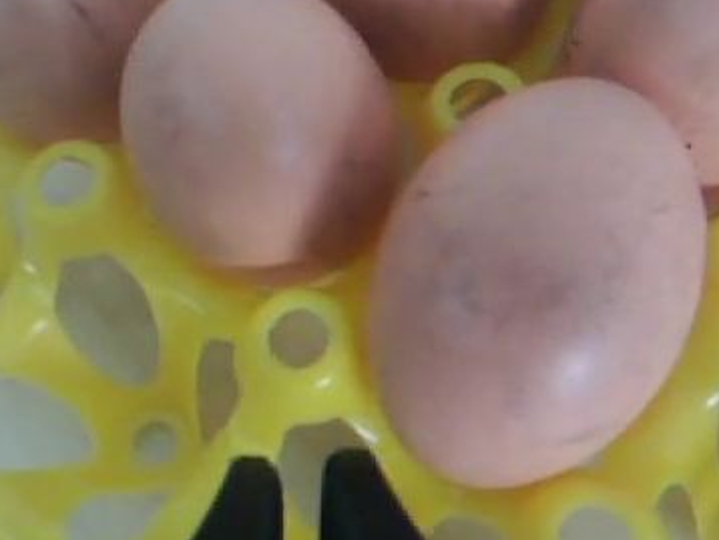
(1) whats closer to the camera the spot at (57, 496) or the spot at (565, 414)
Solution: The spot at (565, 414).
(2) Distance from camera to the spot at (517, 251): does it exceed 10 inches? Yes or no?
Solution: No.
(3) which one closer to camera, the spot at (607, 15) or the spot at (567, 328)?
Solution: The spot at (567, 328).
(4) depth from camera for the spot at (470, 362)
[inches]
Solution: 5.0 inches.
